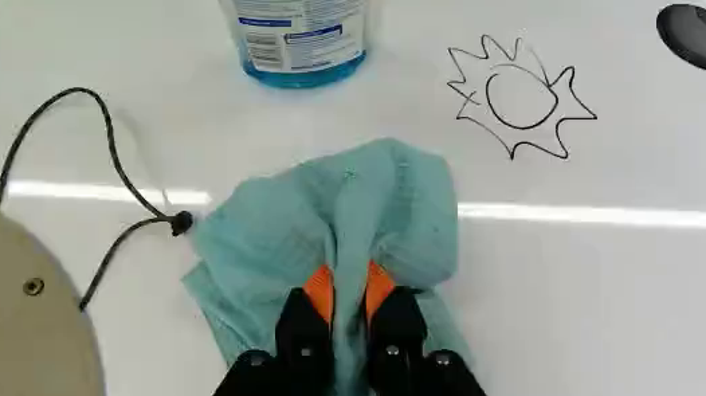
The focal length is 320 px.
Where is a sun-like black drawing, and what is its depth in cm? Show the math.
Position in the image: (522, 102)
Opposite edges: (451, 47), (561, 126)
Apparent size = √((561 − 451)² + (126 − 47)²) = 135 px
Real size ≈ 12.2 cm
Distance = focal length × real size / apparent size = 320 × 12.2 / 135 = 28.9 cm
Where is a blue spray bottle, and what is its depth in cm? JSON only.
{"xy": [295, 2], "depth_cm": 21.1}
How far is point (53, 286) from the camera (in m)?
0.225
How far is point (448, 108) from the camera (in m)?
0.279
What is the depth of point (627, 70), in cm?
29.2
